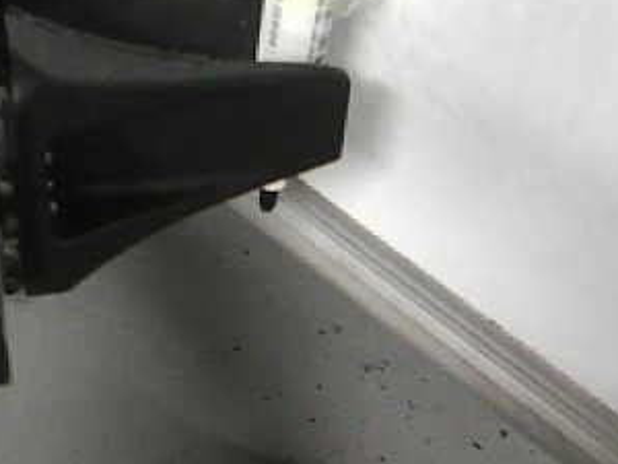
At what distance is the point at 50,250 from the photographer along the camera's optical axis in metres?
0.19

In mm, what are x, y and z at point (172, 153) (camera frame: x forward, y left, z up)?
(202, 27, 16)

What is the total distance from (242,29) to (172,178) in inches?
1.93

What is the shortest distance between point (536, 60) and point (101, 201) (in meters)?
0.09

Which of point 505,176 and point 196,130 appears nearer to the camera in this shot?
point 196,130

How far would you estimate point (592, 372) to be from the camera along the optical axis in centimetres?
23.5

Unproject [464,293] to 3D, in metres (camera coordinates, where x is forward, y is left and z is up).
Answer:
(0.251, -0.038, -0.015)

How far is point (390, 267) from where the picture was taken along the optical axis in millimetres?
262

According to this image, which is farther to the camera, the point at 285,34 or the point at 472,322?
the point at 472,322

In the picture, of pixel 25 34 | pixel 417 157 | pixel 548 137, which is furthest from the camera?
pixel 417 157

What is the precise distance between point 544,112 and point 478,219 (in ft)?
0.11

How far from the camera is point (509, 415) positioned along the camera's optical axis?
250 millimetres

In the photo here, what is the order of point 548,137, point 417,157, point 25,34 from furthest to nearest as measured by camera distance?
point 417,157 > point 548,137 > point 25,34

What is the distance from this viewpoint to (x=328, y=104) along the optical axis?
0.21 m

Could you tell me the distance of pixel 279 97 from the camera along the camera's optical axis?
20.4 cm

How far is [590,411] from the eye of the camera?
23.9 centimetres

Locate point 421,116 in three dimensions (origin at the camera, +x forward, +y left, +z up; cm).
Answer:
(23.8, -2.5, 2.6)

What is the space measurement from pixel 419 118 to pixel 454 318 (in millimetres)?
51

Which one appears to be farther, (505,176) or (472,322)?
(472,322)

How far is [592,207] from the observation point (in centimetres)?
21.8

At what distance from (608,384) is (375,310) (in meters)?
0.06

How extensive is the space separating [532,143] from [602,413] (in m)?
0.07

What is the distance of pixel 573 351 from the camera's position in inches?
9.31
